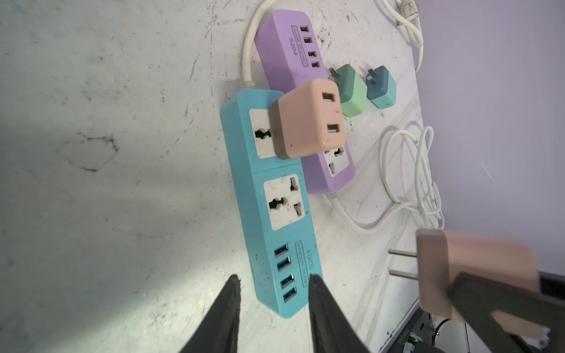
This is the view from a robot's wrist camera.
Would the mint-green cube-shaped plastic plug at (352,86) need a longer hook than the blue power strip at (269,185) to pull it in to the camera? yes
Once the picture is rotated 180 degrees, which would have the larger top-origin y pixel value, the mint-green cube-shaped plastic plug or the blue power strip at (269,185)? the mint-green cube-shaped plastic plug
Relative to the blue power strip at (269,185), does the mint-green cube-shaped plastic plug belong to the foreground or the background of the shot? the background
